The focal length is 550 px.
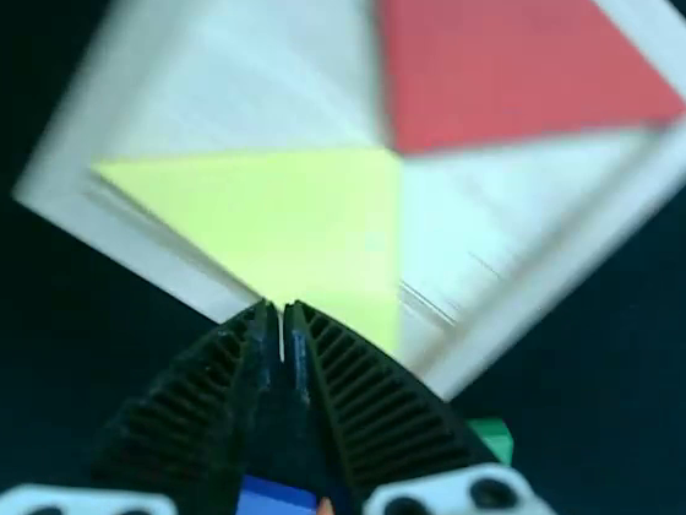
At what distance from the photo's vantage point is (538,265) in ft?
0.516

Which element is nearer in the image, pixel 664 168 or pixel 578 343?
pixel 664 168

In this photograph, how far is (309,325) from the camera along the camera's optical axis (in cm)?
12.1

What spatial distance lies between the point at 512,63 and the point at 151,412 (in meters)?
0.108

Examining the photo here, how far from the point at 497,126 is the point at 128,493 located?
11.1 centimetres

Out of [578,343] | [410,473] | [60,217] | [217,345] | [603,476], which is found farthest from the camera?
[603,476]

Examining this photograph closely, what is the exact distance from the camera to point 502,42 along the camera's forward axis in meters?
0.129

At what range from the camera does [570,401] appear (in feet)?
0.597

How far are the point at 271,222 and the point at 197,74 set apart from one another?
4.0 cm

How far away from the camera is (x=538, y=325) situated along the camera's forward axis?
0.548ft

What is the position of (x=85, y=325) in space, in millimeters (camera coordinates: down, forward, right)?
(19, 150, -70)

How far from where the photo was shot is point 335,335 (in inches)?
4.71

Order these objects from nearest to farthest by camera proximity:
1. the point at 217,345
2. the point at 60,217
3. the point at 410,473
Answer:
the point at 410,473, the point at 217,345, the point at 60,217

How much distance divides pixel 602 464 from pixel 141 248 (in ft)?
0.549

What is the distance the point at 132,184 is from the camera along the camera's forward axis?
13.4cm

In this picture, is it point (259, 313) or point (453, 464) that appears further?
point (259, 313)

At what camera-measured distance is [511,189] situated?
14.6cm

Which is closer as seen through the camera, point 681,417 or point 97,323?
point 97,323

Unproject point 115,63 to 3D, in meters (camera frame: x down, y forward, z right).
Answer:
(-0.043, 0.121, -0.051)

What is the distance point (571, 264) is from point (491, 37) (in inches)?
2.65

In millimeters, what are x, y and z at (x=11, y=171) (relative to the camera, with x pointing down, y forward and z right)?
(-21, 129, -79)

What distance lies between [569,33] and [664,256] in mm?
71

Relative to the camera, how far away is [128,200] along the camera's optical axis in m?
0.135
